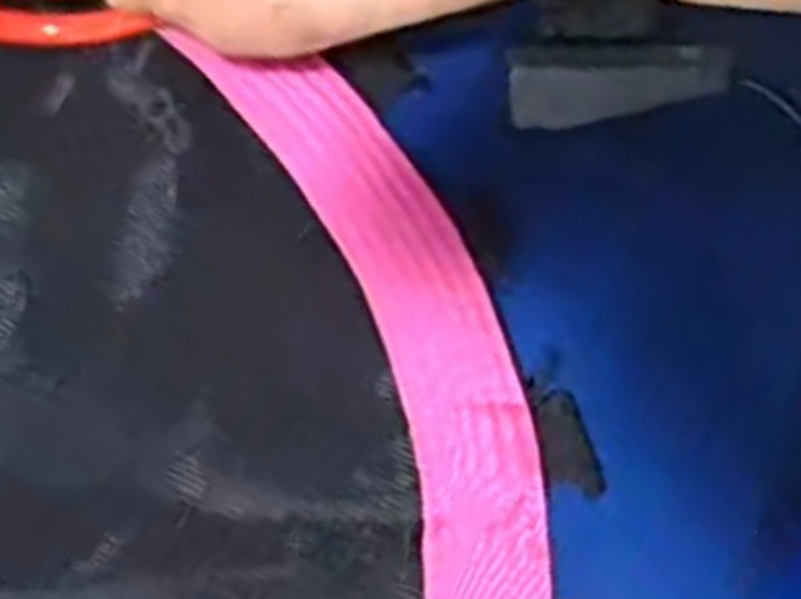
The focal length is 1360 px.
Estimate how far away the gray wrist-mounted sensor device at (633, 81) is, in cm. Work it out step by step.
Edges: (506, 86), (729, 84)
Real span ≈ 6.8 cm
Apparent span = √((729 - 506)² + (86 - 84)²) = 223 px
Distance from the camera = focal length × real span / apparent span = 1360 × 6.8 / 223 = 41.5 cm
